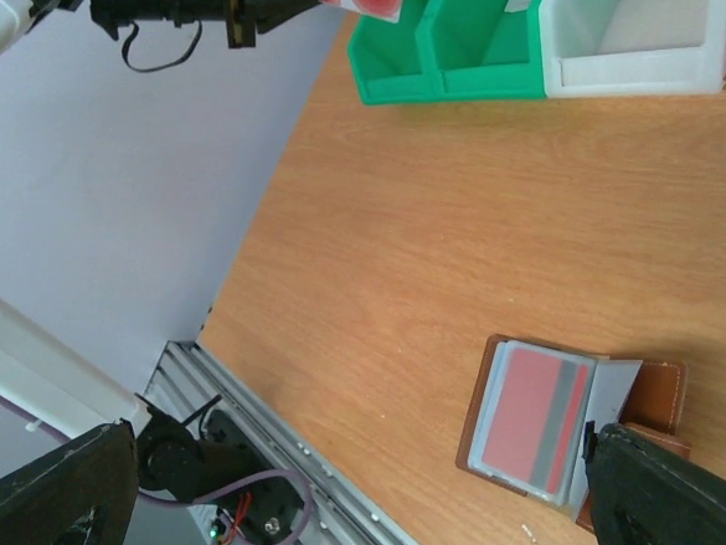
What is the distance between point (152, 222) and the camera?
0.709 meters

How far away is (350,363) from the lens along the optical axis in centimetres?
48.5

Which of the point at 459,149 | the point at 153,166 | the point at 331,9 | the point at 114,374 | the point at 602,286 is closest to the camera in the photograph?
the point at 602,286

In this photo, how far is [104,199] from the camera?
2.173 ft

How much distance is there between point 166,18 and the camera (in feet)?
1.425

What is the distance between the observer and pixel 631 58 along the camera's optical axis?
335 millimetres

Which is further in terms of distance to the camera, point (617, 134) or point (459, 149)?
point (459, 149)

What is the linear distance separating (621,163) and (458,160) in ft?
0.505

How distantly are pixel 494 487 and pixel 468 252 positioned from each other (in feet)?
0.626

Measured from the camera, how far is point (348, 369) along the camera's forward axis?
1.592ft

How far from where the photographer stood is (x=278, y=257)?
0.642 metres

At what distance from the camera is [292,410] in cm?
52.2

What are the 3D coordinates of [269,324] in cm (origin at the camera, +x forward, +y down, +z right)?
(60.4, 6.5, -11.5)

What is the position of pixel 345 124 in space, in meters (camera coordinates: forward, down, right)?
(0.639, -0.193, -0.023)

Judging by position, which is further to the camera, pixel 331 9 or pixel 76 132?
pixel 331 9

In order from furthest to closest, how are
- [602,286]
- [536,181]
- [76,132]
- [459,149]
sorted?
[76,132]
[459,149]
[536,181]
[602,286]

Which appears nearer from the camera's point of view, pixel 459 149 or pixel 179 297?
pixel 459 149

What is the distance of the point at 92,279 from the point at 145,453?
1.143 ft

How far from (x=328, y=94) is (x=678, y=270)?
1.721 feet

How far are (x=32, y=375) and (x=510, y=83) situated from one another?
45.6cm

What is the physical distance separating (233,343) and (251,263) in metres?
0.114

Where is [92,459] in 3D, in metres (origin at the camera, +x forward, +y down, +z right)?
(0.079, 0.031, -0.044)

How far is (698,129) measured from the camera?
33.2 centimetres
